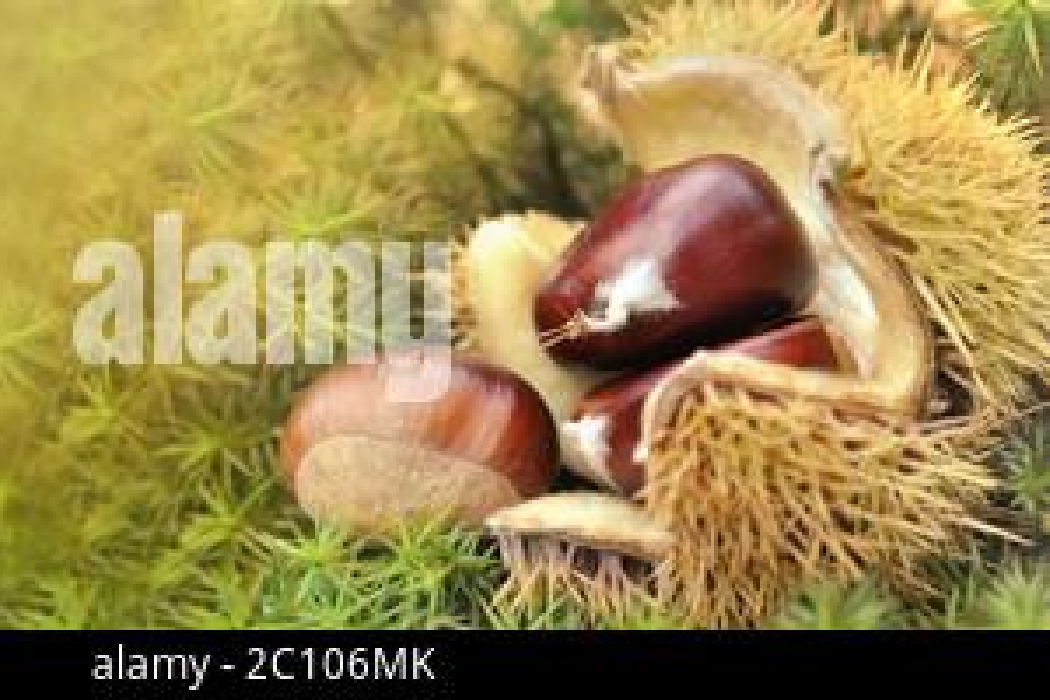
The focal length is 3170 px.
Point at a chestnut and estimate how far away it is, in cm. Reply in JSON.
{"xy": [677, 267], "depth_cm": 35.3}
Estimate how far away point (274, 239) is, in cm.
36.7
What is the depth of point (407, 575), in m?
0.360
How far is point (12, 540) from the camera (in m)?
0.367
